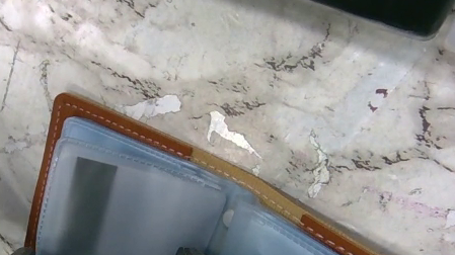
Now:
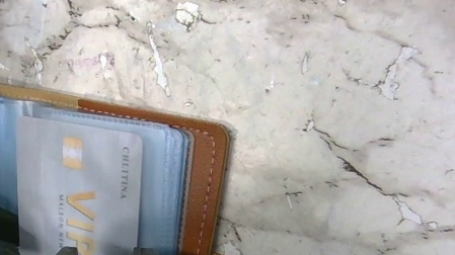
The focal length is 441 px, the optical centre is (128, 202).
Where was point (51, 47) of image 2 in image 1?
[358, 163]
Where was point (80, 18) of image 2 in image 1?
[436, 152]
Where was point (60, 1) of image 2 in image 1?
[406, 115]
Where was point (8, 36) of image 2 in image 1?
[279, 118]
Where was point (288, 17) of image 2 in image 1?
out of view
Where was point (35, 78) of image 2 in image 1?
[308, 187]
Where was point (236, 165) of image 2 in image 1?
out of view
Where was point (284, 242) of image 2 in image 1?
out of view
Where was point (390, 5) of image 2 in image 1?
out of view
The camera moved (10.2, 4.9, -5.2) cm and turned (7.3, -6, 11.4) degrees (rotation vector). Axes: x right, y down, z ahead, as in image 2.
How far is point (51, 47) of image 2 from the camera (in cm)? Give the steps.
Same point in image 1: (358, 163)
Lens distortion: small
Without the rotation = (358, 163) rotated by (-7.3, 6, -11.4) degrees = (410, 167)
Shift in x = 410 − 51 = 359 px
Pixels from centre = 410 − 128 = 282 px
Depth = (focal length × move right − pixels from centre × move ahead) / shift = (441 × 10.2 − 282 × (-5.2)) / 359 = (4498.2 − (-1466.4)) / 359 = 5964.6 / 359 = 16.6 cm
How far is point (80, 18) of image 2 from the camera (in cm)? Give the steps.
Same point in image 1: (436, 152)
Lens distortion: too large to triangulate
Estimated depth ≈ 15.4 cm
